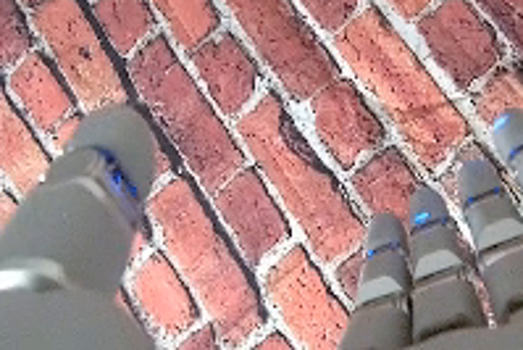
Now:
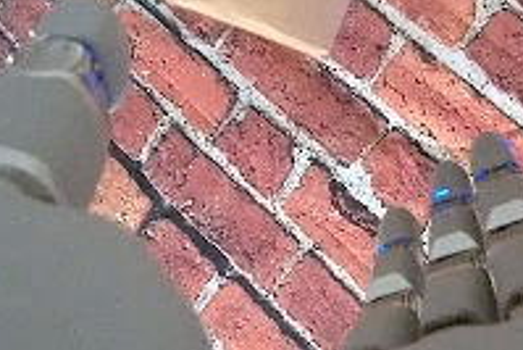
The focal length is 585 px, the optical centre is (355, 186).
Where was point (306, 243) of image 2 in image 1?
[249, 160]
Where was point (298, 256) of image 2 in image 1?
[241, 169]
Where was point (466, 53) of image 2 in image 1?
[417, 27]
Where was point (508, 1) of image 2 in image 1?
out of view
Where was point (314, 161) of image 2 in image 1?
[271, 91]
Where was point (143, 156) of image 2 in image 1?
[129, 55]
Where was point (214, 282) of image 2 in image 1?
[166, 176]
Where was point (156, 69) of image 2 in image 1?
out of view
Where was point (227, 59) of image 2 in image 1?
out of view
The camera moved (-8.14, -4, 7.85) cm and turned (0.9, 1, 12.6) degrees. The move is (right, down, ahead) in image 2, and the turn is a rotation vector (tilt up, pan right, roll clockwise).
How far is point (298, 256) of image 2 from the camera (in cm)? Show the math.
Match in image 1: (241, 169)
Lens distortion: small, but non-square pixels can throw off triangulation
Depth ≈ 56.6 cm
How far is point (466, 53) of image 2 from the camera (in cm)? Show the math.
Match in image 1: (417, 27)
Lens distortion: small, but non-square pixels can throw off triangulation
Depth ≈ 54.0 cm
